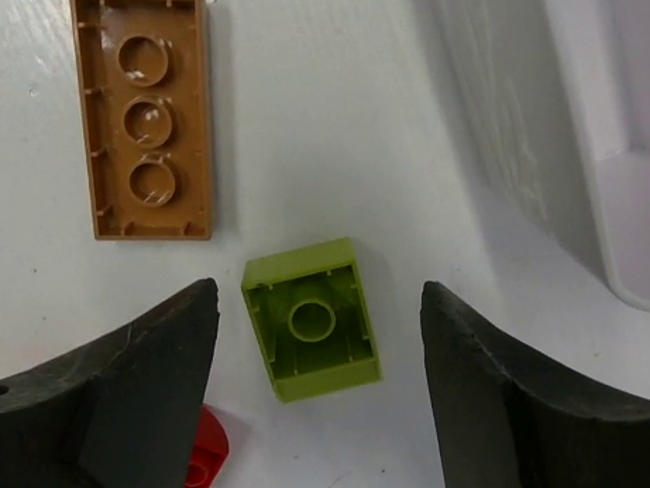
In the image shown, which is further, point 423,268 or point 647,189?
point 423,268

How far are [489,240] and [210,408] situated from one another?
0.11 meters

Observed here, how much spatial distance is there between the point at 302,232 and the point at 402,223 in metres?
0.03

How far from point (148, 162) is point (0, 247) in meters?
0.06

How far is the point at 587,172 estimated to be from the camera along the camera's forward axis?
0.307 ft

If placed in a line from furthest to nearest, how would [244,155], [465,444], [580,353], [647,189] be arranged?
[580,353]
[244,155]
[647,189]
[465,444]

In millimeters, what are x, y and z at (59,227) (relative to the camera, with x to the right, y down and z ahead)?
(-78, -5, 164)

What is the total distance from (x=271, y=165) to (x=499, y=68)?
0.232 ft

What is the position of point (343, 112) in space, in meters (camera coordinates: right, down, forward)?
(0.005, -0.038, 0.156)

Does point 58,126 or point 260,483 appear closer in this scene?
point 58,126

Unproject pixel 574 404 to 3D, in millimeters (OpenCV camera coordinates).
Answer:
(32, 20, 70)

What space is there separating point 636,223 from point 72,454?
0.12 meters

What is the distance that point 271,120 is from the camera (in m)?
0.16

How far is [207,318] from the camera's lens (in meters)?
0.14

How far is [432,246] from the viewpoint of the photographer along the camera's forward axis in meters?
0.17

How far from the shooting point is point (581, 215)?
0.333 feet

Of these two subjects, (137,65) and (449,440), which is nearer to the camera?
(449,440)

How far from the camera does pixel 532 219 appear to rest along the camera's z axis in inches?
5.27

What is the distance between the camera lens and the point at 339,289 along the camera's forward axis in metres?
0.16

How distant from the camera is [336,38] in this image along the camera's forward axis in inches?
5.89

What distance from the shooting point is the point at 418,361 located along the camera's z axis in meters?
0.18

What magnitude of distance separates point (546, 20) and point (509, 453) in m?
0.07

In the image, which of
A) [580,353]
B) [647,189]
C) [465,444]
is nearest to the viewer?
[465,444]
